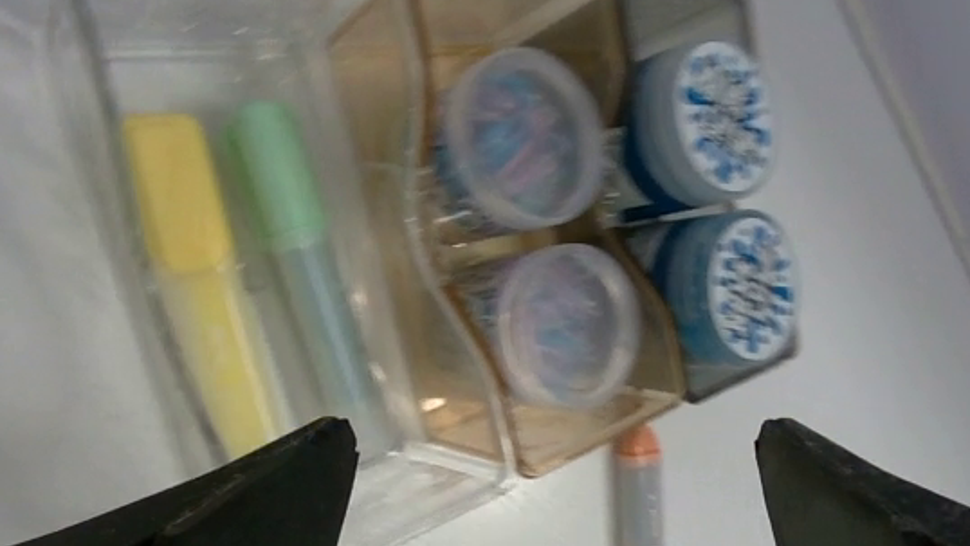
The orange cap seen at (639, 447) right of the gripper? Reply YES or NO.
YES.
How far is the fingertip position from the green cap seen at (262, 136) (m)? Round it. Leave out the unit.
0.14
How far forward until the jaws are level with the orange cap seen at (639, 447) (m)? Round it. Leave out the unit.
0.09
